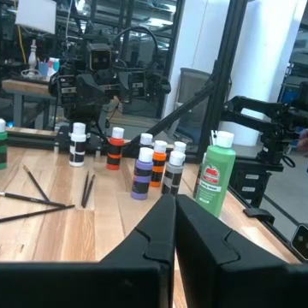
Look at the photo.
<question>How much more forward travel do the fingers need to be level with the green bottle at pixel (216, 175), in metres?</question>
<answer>Close to 0.335 m.</answer>
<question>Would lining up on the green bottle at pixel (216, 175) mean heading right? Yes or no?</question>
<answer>yes</answer>
